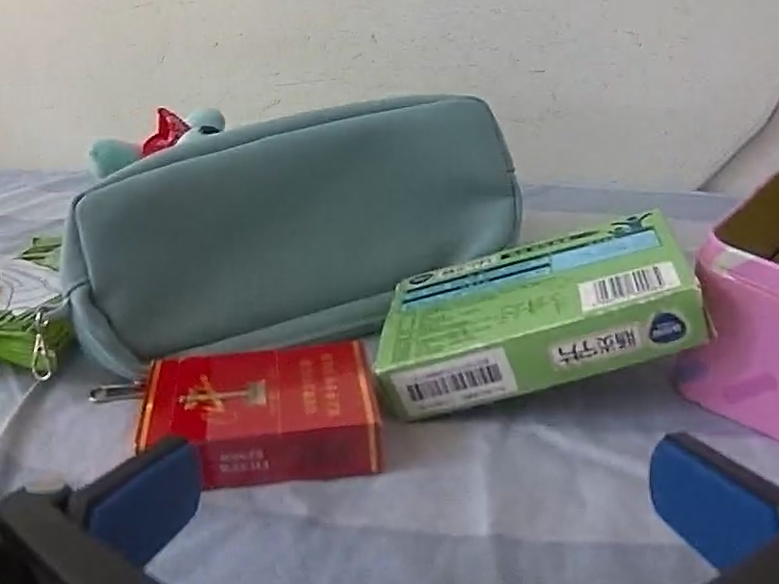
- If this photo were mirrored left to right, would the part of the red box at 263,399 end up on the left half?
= no
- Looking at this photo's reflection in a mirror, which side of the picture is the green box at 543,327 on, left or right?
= left
